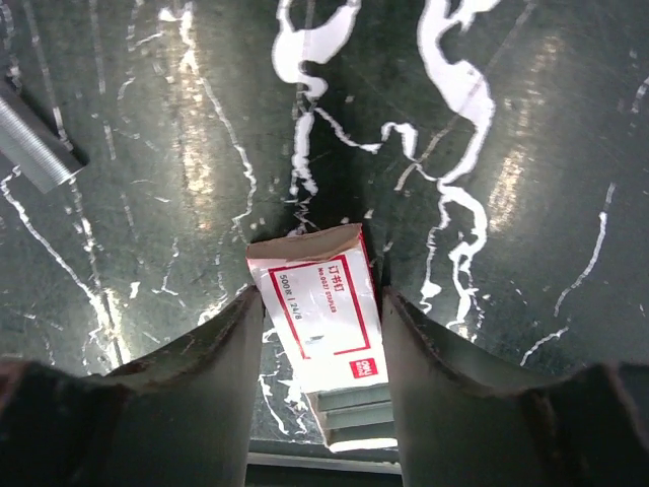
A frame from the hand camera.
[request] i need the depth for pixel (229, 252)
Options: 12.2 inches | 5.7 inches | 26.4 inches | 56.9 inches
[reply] 5.7 inches
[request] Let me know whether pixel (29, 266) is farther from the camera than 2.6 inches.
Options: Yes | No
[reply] Yes
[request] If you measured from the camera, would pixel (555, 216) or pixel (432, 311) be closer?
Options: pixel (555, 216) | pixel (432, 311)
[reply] pixel (555, 216)
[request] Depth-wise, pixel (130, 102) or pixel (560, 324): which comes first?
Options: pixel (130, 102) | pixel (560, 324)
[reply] pixel (130, 102)
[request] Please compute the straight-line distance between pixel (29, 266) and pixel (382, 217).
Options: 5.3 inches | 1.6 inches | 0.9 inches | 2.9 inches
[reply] 5.3 inches
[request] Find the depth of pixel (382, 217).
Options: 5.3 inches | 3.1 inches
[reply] 5.3 inches
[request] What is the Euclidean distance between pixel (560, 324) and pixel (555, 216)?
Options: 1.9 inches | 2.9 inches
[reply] 1.9 inches
